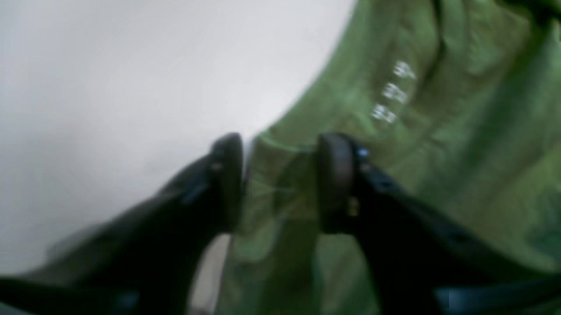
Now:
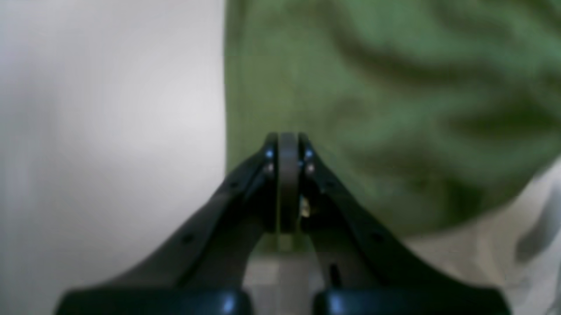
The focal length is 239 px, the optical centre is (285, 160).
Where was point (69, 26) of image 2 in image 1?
out of view
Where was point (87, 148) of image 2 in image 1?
out of view
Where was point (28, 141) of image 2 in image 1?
out of view
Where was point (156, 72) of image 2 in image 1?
[79, 65]
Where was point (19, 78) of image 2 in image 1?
out of view
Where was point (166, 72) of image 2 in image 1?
[95, 69]
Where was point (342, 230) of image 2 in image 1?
on the gripper
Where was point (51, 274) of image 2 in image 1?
out of view
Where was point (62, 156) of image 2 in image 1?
out of view
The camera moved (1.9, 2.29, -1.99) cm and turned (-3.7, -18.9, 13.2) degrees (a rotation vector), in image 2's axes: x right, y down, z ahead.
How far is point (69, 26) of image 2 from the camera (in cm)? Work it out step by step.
In image 1: out of view, so can't triangulate
Estimated depth ≈ 14.7 cm
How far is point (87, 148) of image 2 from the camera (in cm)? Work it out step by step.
In image 1: out of view, so can't triangulate
Estimated depth ≈ 14.9 cm
